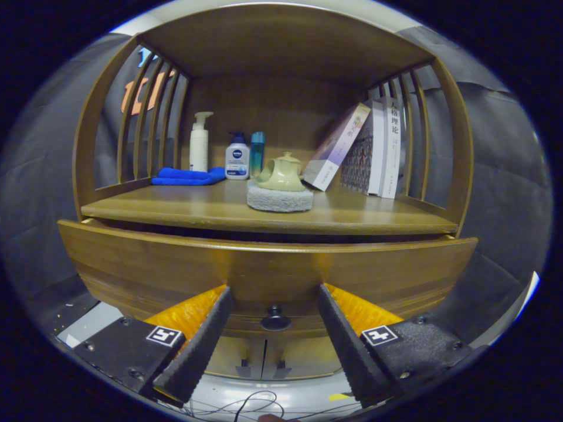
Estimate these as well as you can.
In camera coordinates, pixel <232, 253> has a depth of 12.9 centimetres.
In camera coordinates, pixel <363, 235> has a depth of 17.0 centimetres.
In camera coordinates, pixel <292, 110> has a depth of 44.8 centimetres.
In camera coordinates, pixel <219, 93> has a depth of 41.5 centimetres.
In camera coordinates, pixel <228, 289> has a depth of 12.9 centimetres.
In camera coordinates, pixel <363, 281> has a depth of 14.5 centimetres.
